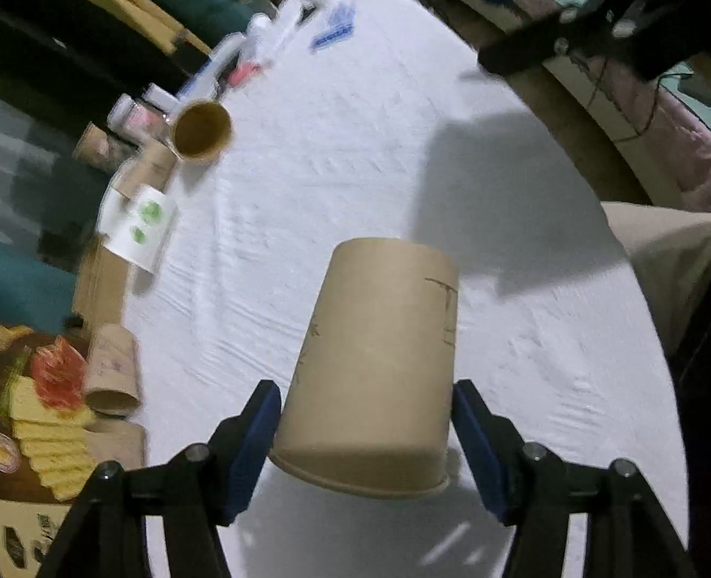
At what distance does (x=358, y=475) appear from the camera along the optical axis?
0.280ft

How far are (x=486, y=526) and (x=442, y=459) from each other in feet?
0.23

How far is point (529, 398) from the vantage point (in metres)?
0.13

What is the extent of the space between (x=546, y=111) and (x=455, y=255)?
107.9 centimetres

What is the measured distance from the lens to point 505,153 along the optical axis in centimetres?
16.6

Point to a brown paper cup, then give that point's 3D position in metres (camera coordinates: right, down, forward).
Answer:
(373, 364), at (0.005, 0.023, 0.098)

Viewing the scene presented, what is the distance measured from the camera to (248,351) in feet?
0.73

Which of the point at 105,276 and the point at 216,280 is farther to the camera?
the point at 105,276

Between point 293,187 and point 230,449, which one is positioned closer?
point 230,449

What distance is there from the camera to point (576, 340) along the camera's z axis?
0.408 ft

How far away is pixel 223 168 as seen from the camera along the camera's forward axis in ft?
1.03

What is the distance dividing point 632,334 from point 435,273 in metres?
0.10

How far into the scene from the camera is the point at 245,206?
27.0 cm

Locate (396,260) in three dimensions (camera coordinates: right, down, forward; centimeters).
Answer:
(1.4, -1.0, 11.5)

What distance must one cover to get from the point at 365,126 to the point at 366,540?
10.67 inches

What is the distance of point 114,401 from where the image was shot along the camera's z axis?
27.5 centimetres

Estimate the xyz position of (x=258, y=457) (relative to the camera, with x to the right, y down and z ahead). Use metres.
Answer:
(-0.029, 0.050, 0.088)

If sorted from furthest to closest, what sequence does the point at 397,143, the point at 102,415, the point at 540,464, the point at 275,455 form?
1. the point at 102,415
2. the point at 397,143
3. the point at 275,455
4. the point at 540,464

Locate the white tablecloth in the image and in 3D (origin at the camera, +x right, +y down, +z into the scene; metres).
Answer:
[346,160], at (-0.006, -0.092, 0.224)
